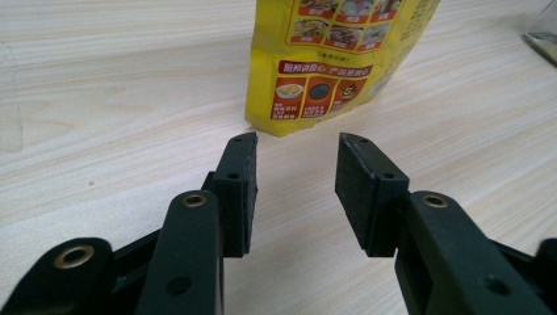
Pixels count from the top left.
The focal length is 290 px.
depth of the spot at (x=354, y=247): 145 millimetres
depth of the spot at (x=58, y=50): 184 millimetres
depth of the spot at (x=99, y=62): 184 millimetres
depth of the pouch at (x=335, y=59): 142 millimetres
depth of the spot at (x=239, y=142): 101 millimetres
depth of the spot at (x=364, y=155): 91 millimetres
